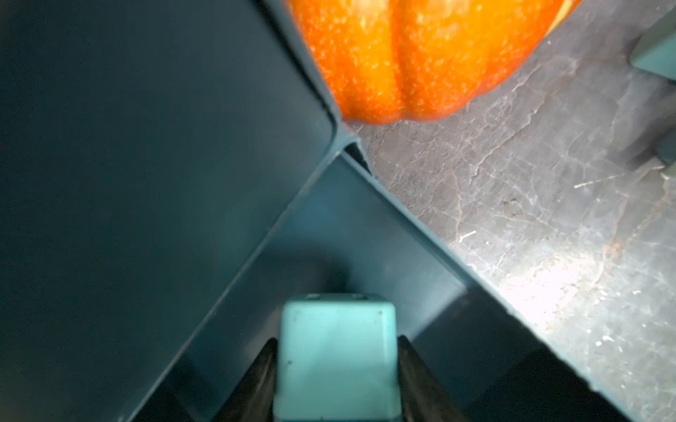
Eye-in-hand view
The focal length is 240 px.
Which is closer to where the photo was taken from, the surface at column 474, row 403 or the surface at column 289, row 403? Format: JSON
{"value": "surface at column 289, row 403"}
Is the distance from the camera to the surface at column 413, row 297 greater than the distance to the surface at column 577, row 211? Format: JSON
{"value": false}
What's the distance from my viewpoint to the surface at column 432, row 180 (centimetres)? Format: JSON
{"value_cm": 19.2}
